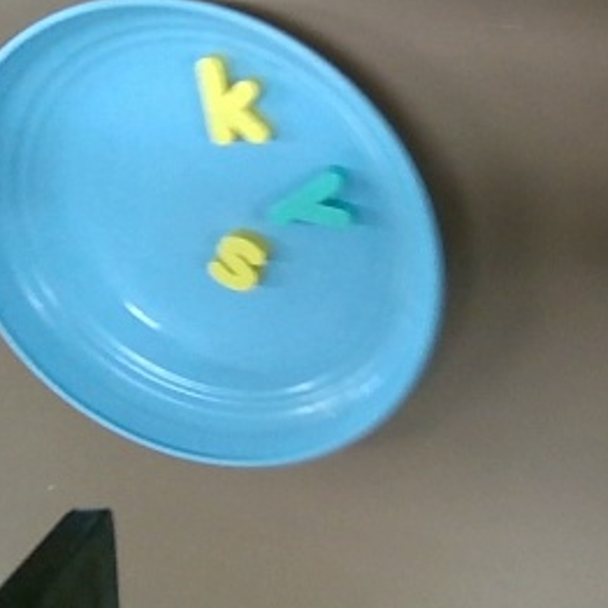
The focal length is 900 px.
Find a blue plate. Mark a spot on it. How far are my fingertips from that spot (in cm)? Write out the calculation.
Where the fingertips would meet: at (384, 528), depth ≈ 16.4 cm
Blue plate: at (230, 300), depth ≈ 36.8 cm
Ahead = object depth - fingertip depth = 36.8 - 16.4 = 20.4 cm
Right of the fingertips ≈ -7.6 cm
Down from the fingertips ≈ -1.7 cm
Straight-line distance = √(ahead² + right² + down²) = √(20.4² + (-7.6)² + (-1.7)²) = 21.8 cm
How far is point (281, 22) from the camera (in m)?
0.324
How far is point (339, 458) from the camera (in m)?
0.399
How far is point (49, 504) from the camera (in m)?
0.442
